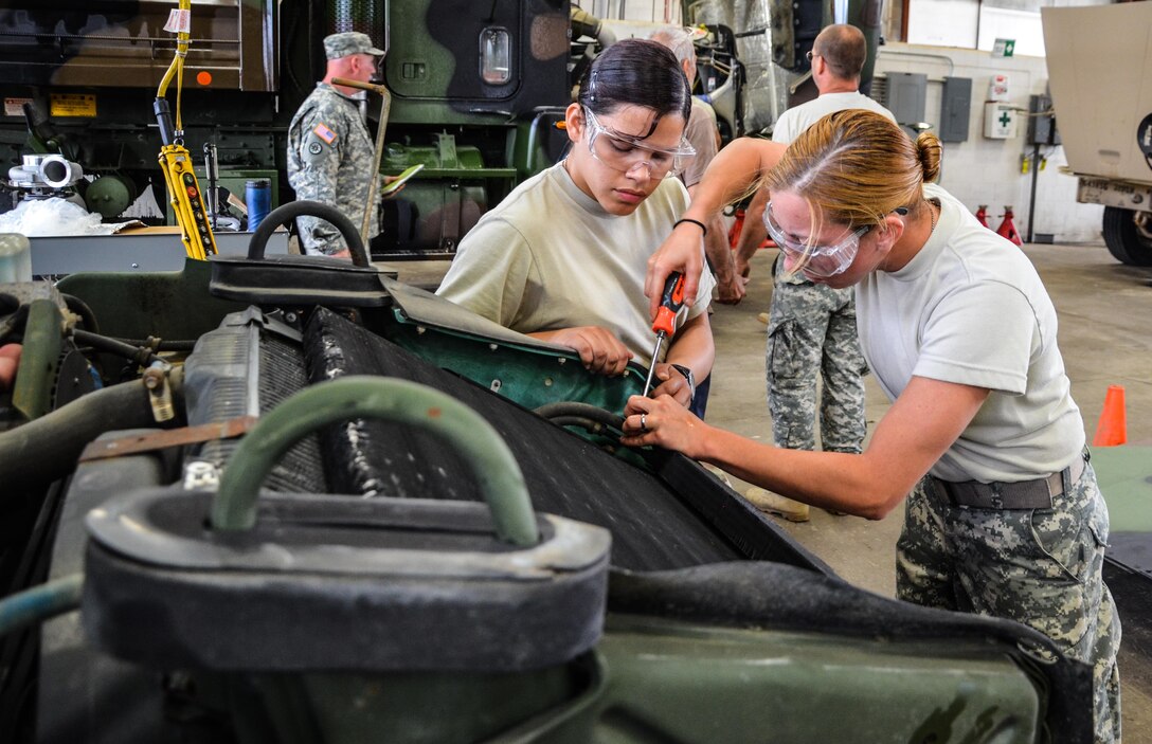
I need the width of the red-handled screwdriver at (x=666, y=318). Report lengths in cm.
Answer:
around 3 centimeters
i need the depth for the clear safety glasses at (x=633, y=151)
Report lengths in cm.
Answer:
around 214 centimeters
The woman with dark hair at (x=596, y=230) is how far from the camera in cm?
Answer:
around 224 centimeters
What distance separates the red-handled screwdriver at (x=666, y=318) from the camera in cm?
Answer:
around 219 centimeters
